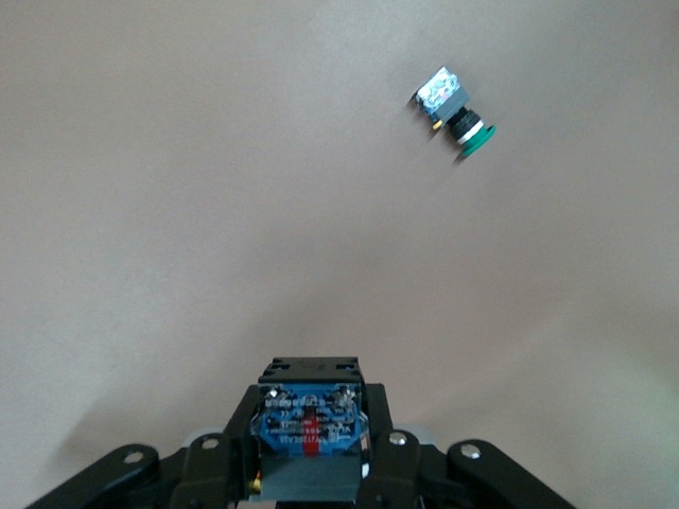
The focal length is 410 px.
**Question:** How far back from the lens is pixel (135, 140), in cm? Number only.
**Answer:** 39.5

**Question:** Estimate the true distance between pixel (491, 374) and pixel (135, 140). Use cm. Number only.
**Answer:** 45.0

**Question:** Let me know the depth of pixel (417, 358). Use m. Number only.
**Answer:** 0.457

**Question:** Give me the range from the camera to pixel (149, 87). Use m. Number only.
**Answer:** 0.384

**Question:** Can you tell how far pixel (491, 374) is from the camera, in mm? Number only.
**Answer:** 464

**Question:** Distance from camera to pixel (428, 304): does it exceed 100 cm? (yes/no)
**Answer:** no

